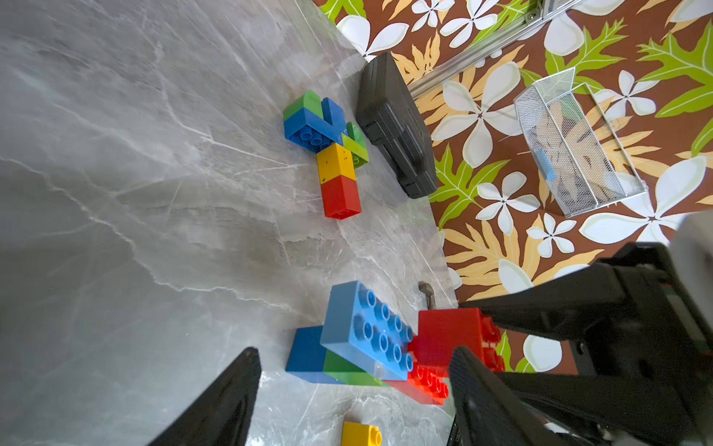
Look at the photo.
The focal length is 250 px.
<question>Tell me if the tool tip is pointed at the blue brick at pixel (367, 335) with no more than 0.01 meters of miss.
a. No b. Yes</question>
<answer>a</answer>
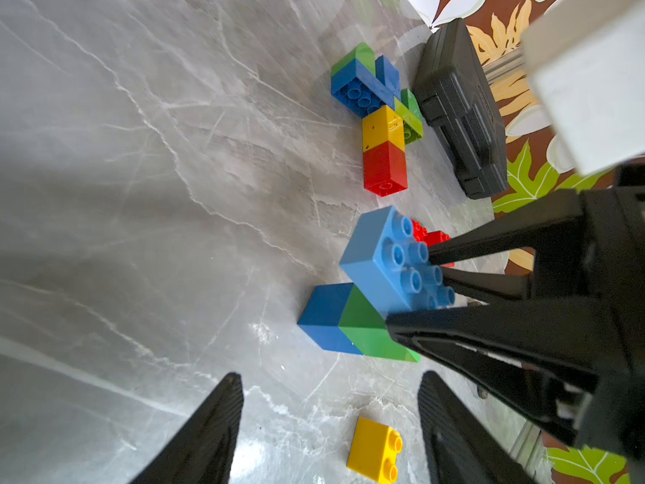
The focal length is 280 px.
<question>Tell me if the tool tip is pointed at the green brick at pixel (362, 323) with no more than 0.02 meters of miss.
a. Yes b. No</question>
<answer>b</answer>
